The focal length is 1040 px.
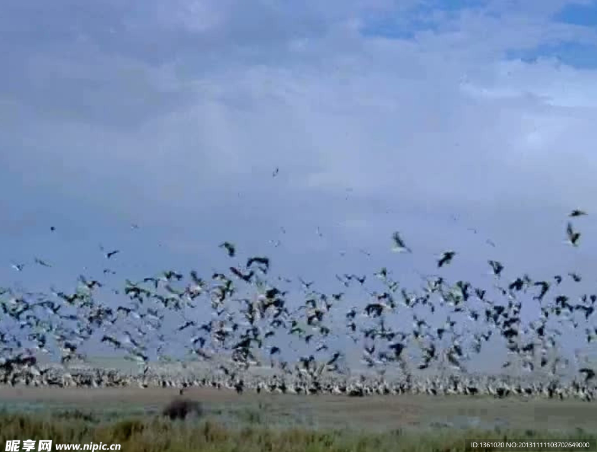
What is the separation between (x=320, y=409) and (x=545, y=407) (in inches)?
272

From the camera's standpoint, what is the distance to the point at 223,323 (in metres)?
31.7

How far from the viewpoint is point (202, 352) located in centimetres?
3281

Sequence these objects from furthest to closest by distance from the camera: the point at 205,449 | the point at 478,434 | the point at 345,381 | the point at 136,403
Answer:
the point at 345,381 → the point at 136,403 → the point at 478,434 → the point at 205,449

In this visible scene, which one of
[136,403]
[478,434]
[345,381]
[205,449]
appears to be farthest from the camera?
[345,381]

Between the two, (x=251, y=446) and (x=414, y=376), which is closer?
(x=251, y=446)

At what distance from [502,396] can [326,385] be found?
5.97 meters

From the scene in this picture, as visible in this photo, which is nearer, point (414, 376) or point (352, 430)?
point (352, 430)

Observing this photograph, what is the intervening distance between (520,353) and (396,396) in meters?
4.73

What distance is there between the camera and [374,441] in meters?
22.0

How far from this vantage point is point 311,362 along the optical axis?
34682 millimetres

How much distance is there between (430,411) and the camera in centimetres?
3090

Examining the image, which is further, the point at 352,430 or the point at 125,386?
the point at 125,386

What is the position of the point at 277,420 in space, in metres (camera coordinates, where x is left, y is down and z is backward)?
(0.55, 5.06, -27.06)

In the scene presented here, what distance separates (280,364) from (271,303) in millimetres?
5634

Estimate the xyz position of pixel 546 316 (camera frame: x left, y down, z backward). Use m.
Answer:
(-7.29, 2.64, -30.60)

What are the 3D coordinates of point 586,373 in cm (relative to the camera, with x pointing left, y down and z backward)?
(-853, 437, -3087)

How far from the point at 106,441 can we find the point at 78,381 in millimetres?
16291

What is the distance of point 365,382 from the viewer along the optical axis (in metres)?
36.5

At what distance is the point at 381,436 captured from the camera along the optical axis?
23.0 m

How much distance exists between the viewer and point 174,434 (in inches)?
841

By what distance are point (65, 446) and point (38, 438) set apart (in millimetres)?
1052

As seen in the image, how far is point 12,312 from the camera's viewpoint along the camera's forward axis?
101 ft
